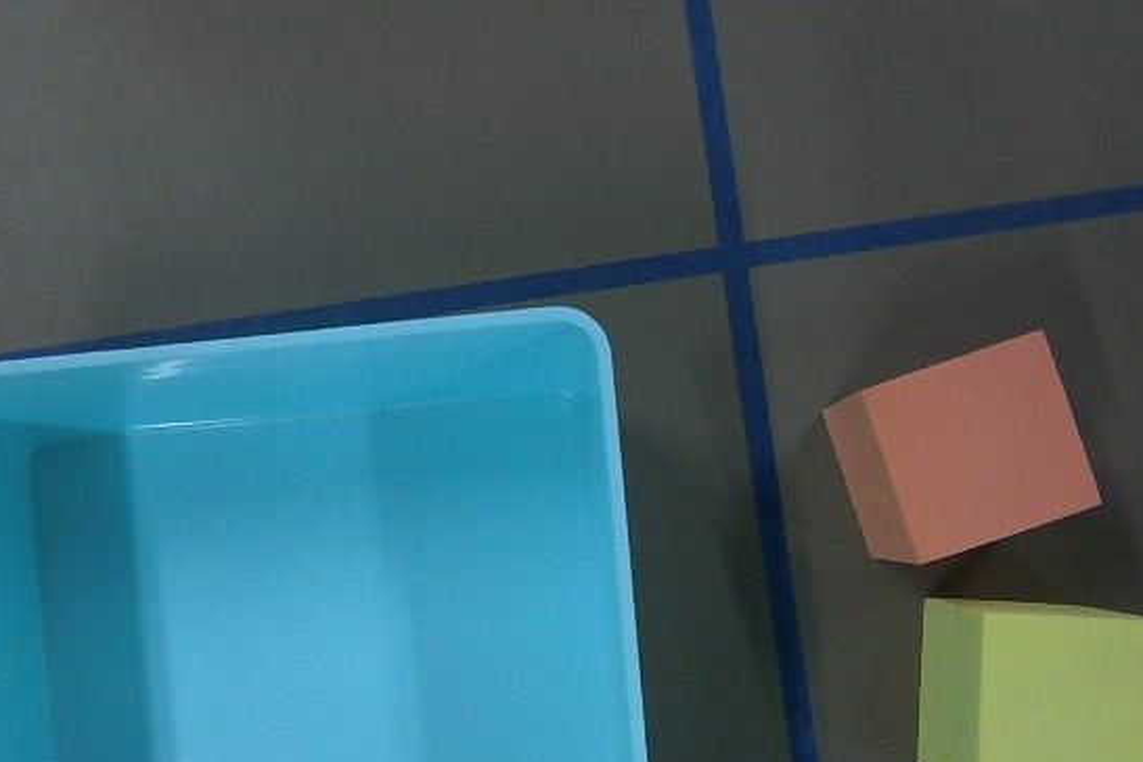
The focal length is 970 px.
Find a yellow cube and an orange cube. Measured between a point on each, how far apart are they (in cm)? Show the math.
Yellow cube: at (1045, 706), depth ≈ 31.5 cm
Orange cube: at (961, 449), depth ≈ 31.7 cm
Difference across the image ≈ 8.8 cm
Depth difference = 31.7 - 31.5 = 0.2 cm
Total distance = √(difference across the image² + depth difference²) = √(8.8² + 0.2²) = 8.8 cm
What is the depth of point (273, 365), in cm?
30.3
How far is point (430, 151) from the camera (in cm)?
38.0
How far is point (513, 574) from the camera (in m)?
0.38
